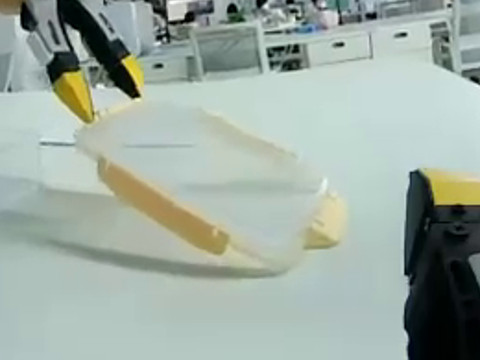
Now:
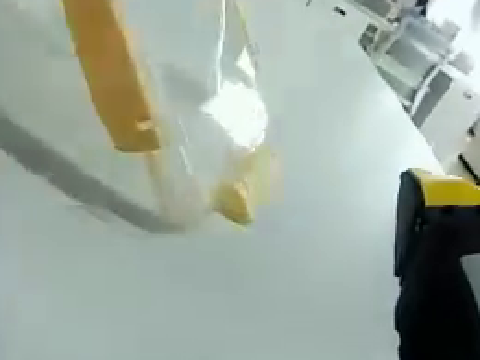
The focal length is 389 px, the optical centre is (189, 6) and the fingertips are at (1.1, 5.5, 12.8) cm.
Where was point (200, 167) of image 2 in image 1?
[276, 232]
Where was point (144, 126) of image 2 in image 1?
[216, 232]
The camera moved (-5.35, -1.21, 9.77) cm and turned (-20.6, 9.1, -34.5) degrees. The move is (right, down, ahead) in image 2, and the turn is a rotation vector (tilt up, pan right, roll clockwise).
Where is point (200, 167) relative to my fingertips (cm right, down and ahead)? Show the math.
Match in image 1: (276, 232)
Lens distortion: too large to triangulate
Depth by eye ≈ 16.4 cm
Right of the camera ≈ 0.5 cm
Down from the camera ≈ 7.2 cm
Offset = (right, down, depth) - fingertips = (0.5, 7.2, 16.4) - (1.1, 5.5, 12.8) = (-0.6, 1.7, 3.6) cm
If I closed now, would that point be between the fingertips? no
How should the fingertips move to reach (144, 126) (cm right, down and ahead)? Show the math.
Match in image 1: (216, 232)
Lens distortion: too large to triangulate
Depth by eye ≈ 14.5 cm
Right of the camera = (x - centre x) * depth / focal length = (144 - 189) * 14.5 / 389 = -1.7 cm
Down from the camera = (y - centre y) * depth / focal length = (126 - 6) * 14.5 / 389 = 4.5 cm
Offset = (right, down, depth) - fingertips = (-1.7, 4.5, 14.5) - (1.1, 5.5, 12.8) = (-2.8, -1.0, 1.7) cm
If I closed now, would that point be between the fingertips? no
